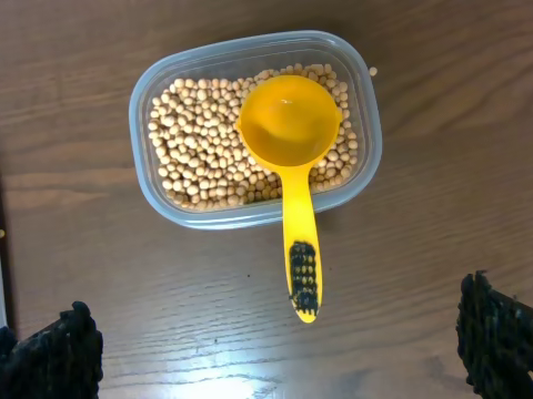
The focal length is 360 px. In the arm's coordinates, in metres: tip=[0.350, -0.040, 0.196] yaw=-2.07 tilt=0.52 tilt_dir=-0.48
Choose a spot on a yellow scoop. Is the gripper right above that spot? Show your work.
Yellow scoop: at (289, 115)
Spot straight below the gripper: (268, 262)
Error right in the image ~ 0.014 m
Error up in the image ~ 0.107 m
Image right, in the arm's axes = (cos(yaw), sin(yaw)) = (cos(-2.07), sin(-2.07)) = (-0.479, -0.878)
Image up, in the arm's axes = (-sin(yaw), cos(yaw)) = (0.878, -0.479)
Move = error right * image right + error up * image up = 0.014 * (-0.479, -0.878) + 0.107 * (0.878, -0.479) = (0.087, -0.064) m
New position = tip + move = (0.350, -0.040) + (0.087, -0.064) = (0.437, -0.104) m
Length of the move = sqrt(0.087**2 + (-0.064)**2) = 0.108 m
Lined up (within 0.02 m)? 0.108 >= 0.02, so no
